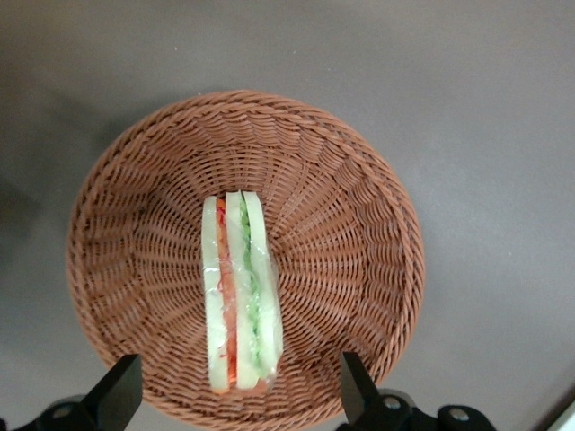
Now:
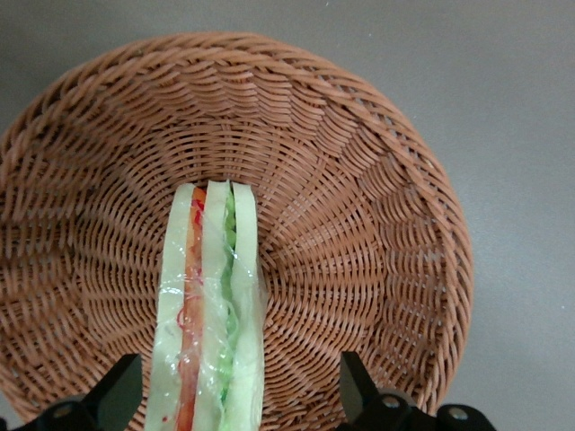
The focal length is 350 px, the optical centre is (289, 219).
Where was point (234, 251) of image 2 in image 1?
[249, 238]
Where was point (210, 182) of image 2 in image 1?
[227, 193]
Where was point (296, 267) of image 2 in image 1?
[297, 246]
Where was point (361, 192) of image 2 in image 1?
[338, 186]
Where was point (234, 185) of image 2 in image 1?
[244, 193]
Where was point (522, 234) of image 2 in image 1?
[468, 201]
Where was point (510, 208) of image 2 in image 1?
[455, 182]
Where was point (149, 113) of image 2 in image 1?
[178, 150]
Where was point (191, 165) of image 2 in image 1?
[212, 183]
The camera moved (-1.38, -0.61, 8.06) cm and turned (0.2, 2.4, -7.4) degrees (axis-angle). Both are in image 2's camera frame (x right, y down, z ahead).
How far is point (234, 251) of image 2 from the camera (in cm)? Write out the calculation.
Match in image 1: (249, 238)
Lens distortion: small
Without the rotation = (249, 238) rotated by (-0.2, -2.4, 7.4) degrees = (232, 233)
Shift in y = 233 - 251 = -18 px
Pixels from centre = 233 - 219 = 14 px
Depth = (focal length * move down - pixels from centre * move ahead) / shift = (350 * (-0.61) - 14 * 8.06) / (-18) = (-213.5 - 112.84) / (-18) = -326.34 / (-18) = 18.1 cm
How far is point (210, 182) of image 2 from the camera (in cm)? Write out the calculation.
Match in image 1: (227, 193)
Lens distortion: small
Without the rotation = (227, 193) rotated by (-0.2, -2.4, 7.4) degrees = (216, 185)
Shift in x = 216 - 210 = 6 px, too small to triangulate
Depth by eye ~ 20.7 cm
